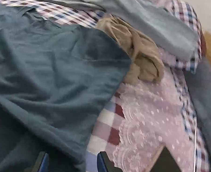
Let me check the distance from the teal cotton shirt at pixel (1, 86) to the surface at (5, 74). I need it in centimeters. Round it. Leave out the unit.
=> 2
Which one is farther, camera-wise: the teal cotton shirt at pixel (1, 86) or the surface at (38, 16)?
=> surface at (38, 16)
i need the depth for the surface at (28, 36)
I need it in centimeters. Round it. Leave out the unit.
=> 27
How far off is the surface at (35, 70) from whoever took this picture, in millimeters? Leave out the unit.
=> 192
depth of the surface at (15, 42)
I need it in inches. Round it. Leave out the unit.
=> 9
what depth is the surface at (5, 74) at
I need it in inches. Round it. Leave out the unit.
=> 6
